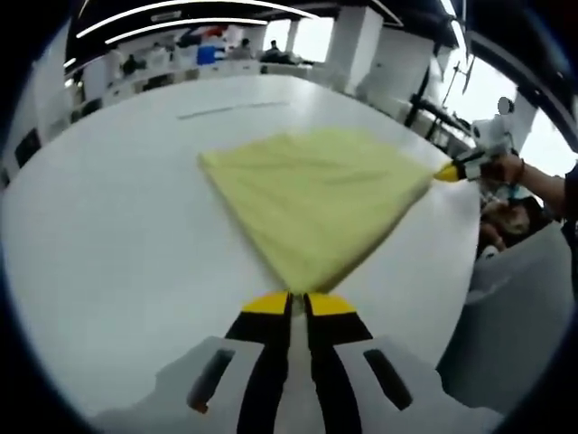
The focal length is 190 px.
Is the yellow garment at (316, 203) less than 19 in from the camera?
Yep
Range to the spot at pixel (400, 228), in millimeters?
207 mm
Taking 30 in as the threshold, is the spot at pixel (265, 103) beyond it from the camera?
Nope
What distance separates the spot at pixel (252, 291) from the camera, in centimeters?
13.2 cm
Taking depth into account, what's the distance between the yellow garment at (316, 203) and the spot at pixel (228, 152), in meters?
0.147 m
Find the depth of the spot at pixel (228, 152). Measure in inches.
9.8 in
